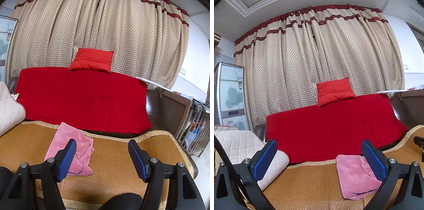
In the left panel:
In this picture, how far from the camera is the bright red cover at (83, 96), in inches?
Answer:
31.8 inches
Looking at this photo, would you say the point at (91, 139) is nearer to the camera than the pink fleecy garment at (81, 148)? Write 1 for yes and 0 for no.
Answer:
0
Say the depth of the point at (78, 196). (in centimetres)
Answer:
24.9 centimetres
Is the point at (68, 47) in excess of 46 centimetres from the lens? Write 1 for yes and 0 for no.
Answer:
1
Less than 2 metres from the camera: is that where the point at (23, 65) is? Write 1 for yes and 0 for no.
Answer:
1
